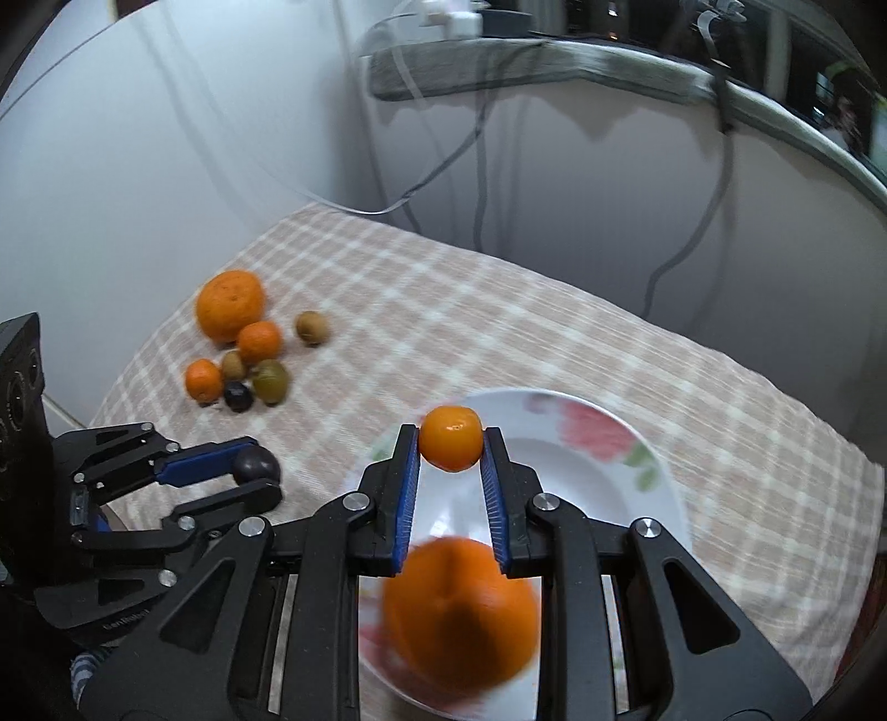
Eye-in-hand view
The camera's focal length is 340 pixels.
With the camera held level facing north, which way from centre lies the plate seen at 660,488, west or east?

east

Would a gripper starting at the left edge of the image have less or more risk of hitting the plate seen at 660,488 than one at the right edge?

less

